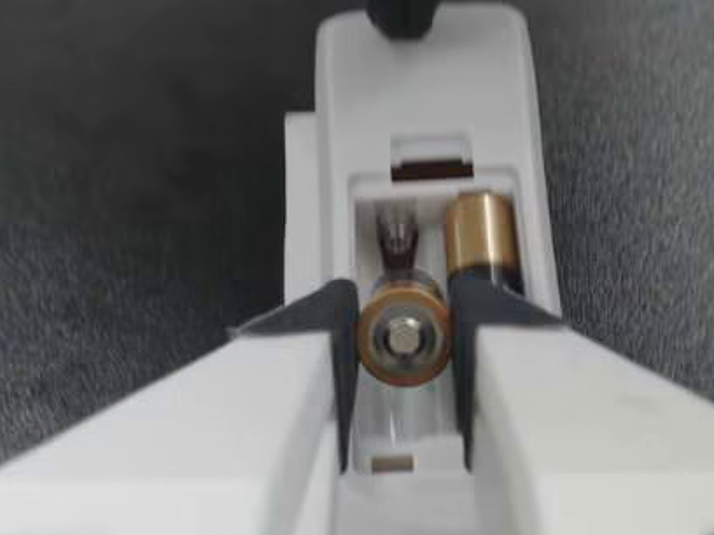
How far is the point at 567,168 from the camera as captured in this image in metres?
0.24

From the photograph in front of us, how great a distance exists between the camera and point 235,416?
0.08 m

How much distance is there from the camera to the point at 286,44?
10.50 inches

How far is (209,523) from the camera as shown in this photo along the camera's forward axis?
0.07 metres

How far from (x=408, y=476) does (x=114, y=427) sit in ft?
0.34

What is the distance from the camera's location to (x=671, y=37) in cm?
26.1

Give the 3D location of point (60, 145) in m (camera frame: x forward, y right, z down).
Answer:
(0.254, -0.066, -0.027)

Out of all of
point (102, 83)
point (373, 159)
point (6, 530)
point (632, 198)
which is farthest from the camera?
point (102, 83)

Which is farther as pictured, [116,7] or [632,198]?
[116,7]

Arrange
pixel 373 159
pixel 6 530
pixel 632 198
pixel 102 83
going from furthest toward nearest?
pixel 102 83, pixel 632 198, pixel 373 159, pixel 6 530

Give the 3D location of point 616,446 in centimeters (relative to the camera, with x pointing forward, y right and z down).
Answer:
(7.2, 1.7, 1.2)

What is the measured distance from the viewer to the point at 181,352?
22.3cm

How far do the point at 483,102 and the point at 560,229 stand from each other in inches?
1.31

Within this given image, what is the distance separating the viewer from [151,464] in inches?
2.84

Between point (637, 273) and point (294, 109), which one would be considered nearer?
point (637, 273)

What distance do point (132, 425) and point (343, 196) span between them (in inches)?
5.23

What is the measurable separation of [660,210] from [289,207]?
7.8cm

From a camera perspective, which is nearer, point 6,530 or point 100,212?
point 6,530

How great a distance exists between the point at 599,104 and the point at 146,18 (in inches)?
4.34

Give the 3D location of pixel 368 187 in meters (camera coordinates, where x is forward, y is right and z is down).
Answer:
(0.213, 0.002, -0.015)

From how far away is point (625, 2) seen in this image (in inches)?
10.55

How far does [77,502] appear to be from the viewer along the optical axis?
0.07 m

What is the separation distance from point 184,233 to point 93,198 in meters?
0.02
